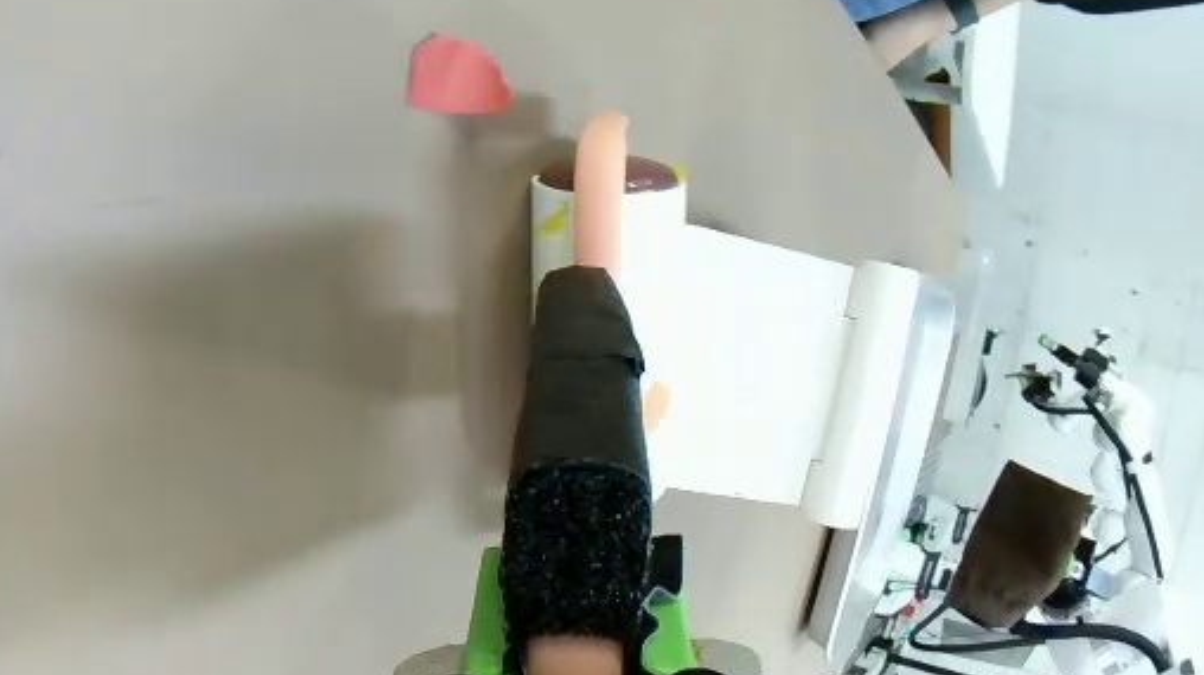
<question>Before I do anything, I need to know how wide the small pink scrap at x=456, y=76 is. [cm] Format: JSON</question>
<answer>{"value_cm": 2.0}</answer>
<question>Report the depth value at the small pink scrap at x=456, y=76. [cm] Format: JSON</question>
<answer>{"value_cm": 21.8}</answer>
